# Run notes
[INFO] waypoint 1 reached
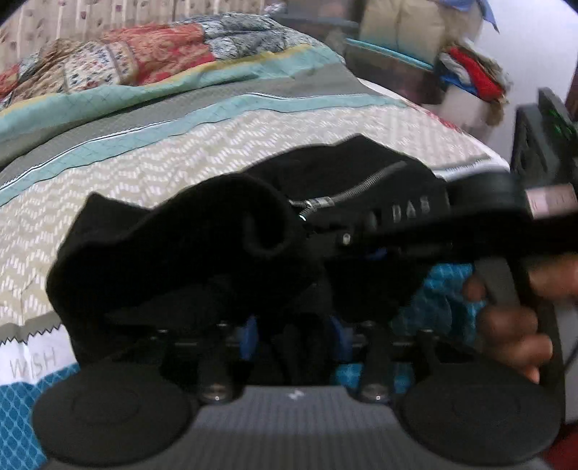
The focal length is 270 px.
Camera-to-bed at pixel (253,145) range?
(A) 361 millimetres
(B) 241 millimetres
(A) 361 millimetres
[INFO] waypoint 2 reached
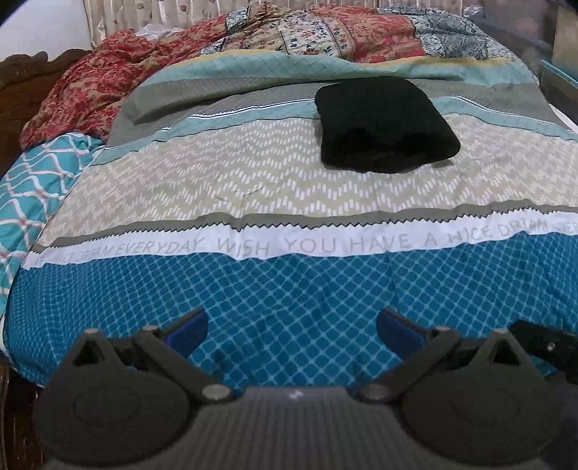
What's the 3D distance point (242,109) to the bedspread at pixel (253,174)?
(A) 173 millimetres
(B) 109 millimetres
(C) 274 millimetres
(C) 274 millimetres
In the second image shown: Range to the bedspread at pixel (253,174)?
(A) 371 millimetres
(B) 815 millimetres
(A) 371 millimetres
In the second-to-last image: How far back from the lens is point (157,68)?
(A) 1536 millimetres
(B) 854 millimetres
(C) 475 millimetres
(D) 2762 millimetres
(C) 475 millimetres
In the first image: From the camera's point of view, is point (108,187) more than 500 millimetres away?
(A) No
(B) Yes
(A) No
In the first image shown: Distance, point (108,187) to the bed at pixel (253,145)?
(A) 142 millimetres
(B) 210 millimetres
(B) 210 millimetres
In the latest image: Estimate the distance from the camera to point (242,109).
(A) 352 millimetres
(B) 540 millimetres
(B) 540 millimetres
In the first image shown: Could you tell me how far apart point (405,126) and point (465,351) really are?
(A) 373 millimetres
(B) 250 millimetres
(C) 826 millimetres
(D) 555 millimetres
(D) 555 millimetres
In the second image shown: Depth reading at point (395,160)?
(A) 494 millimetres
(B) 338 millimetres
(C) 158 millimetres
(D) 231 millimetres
(B) 338 millimetres
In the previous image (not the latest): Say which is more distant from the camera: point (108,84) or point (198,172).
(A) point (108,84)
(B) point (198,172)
(A) point (108,84)
